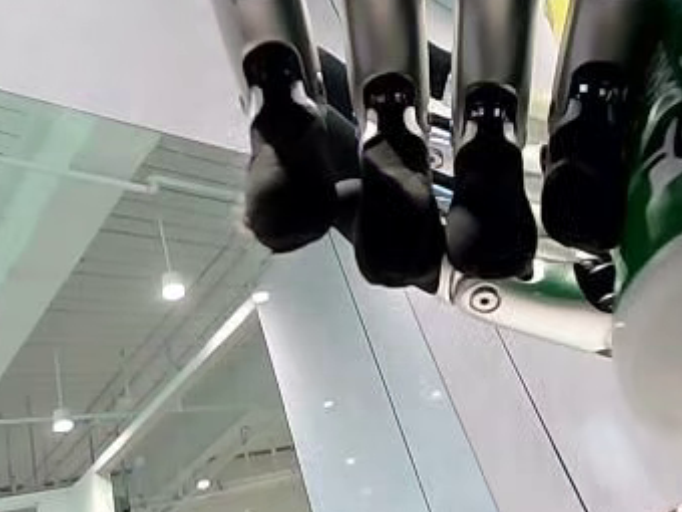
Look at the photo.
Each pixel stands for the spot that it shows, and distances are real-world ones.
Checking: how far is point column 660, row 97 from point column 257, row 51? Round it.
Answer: about 7 cm
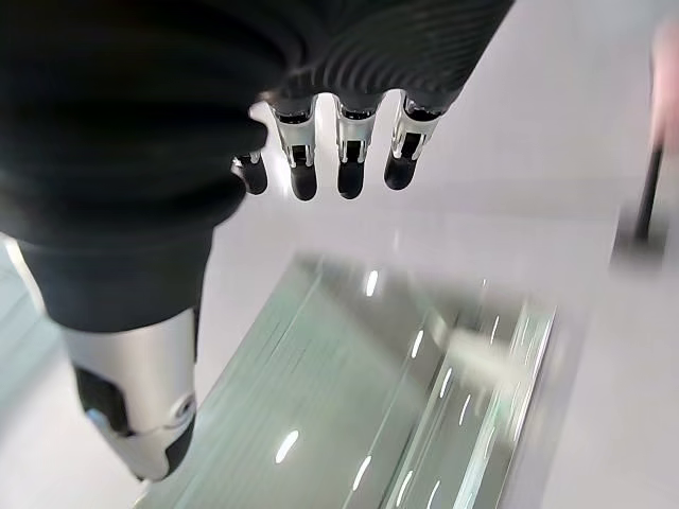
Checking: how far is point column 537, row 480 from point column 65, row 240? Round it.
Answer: about 62 cm
